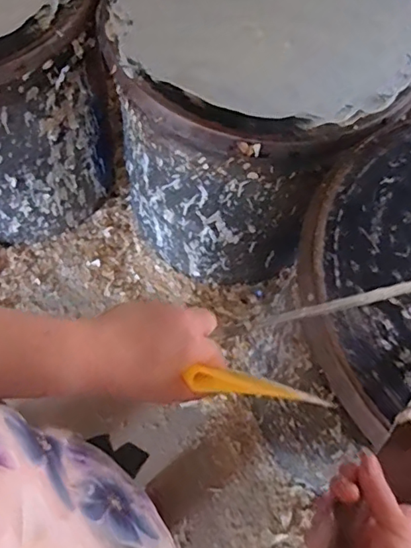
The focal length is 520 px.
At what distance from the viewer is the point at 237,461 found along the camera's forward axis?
4.292ft

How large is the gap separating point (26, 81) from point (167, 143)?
273 mm

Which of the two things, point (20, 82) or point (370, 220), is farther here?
point (20, 82)

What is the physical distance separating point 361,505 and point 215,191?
668 millimetres

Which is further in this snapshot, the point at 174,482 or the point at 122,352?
the point at 174,482

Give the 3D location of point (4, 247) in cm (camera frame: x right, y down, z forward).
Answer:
(-56.5, -7.4, 144.4)

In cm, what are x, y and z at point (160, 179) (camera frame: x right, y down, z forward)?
(-9.4, -19.8, 107.5)

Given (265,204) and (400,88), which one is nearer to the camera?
(400,88)

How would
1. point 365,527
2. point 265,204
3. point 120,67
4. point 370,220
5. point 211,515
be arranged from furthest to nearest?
point 211,515 > point 265,204 > point 120,67 > point 370,220 > point 365,527

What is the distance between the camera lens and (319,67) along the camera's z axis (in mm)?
849

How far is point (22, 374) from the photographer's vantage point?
1.218ft

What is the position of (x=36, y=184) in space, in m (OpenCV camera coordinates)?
(-0.403, -0.213, 1.214)

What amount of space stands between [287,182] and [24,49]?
52.1 centimetres

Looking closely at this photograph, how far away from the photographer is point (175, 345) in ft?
1.320

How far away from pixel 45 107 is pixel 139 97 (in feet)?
0.951

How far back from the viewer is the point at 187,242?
49.41 inches

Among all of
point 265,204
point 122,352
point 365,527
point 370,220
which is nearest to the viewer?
point 122,352

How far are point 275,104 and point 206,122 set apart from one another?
116 millimetres

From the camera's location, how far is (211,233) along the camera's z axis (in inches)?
46.32

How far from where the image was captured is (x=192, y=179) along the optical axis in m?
0.992

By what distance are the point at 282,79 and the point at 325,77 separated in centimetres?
7.2

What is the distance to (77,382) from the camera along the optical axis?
1.262 ft

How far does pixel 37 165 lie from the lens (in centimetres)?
115.3
